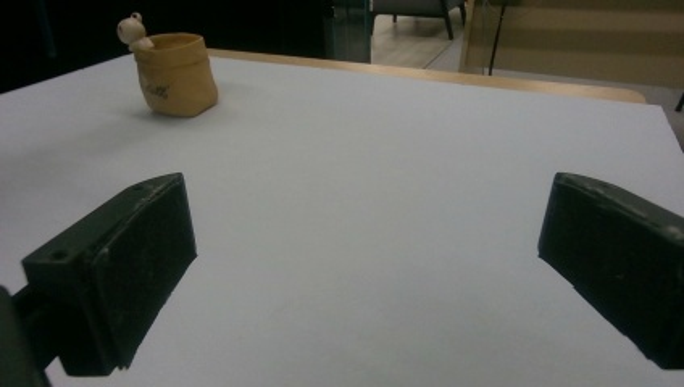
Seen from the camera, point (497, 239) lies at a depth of 0.222 m.
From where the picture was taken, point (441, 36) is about 3.271 m away.
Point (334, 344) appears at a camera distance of 0.174 m.
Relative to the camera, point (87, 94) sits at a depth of 0.494 m.
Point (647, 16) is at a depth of 1.179 m.
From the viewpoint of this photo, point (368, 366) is 0.163 m away.
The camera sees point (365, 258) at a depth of 0.217 m.
